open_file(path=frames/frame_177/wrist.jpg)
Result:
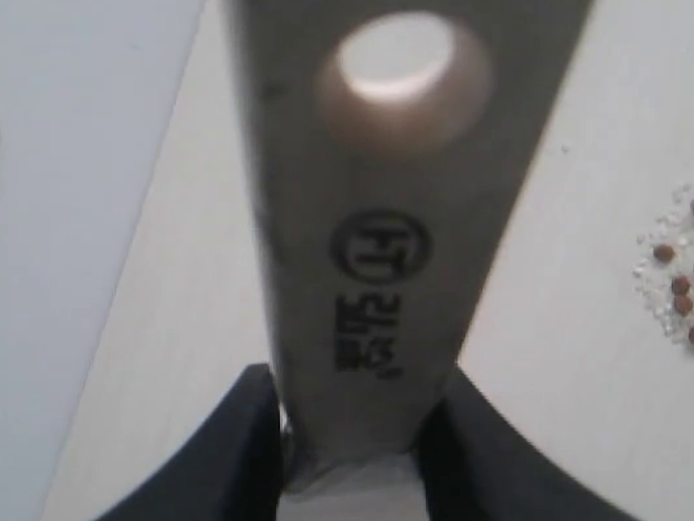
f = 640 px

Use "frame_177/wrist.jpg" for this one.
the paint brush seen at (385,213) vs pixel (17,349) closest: paint brush seen at (385,213)
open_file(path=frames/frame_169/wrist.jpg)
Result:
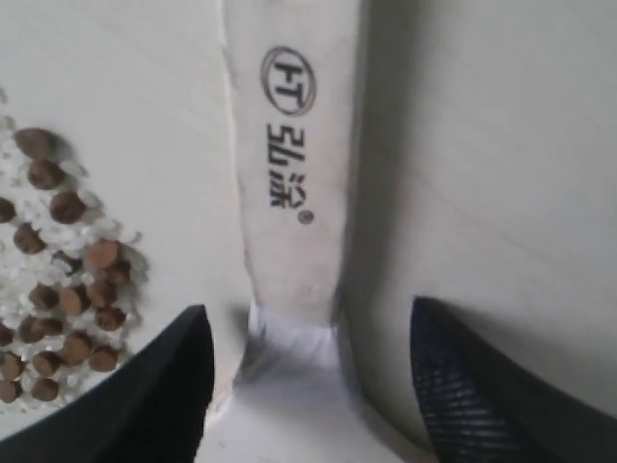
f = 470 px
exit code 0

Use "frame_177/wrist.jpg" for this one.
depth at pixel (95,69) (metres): 0.41
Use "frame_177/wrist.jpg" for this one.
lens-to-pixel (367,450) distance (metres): 0.11
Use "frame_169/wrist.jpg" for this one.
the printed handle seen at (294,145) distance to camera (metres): 0.09
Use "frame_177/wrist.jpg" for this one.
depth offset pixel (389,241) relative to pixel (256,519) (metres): -0.03
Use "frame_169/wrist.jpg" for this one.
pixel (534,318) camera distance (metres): 0.12
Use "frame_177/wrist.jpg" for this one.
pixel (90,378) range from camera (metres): 0.50
